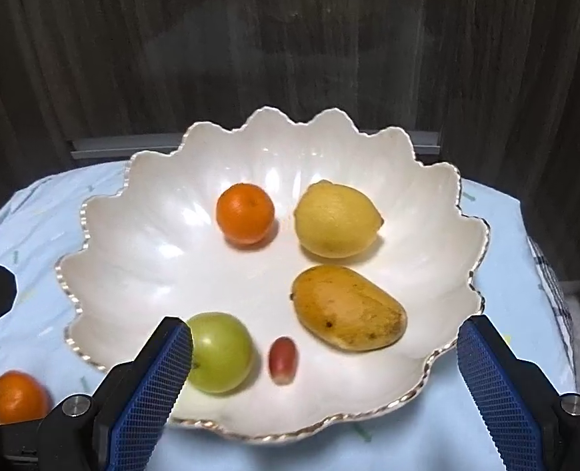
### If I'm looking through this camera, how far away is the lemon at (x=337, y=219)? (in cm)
28.1

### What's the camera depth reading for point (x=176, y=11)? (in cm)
44.1

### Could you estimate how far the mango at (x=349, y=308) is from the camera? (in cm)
24.3

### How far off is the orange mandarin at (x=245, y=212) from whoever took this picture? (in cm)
31.2

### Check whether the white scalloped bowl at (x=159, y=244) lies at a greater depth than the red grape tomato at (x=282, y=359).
yes

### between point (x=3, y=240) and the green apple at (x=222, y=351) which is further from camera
point (x=3, y=240)

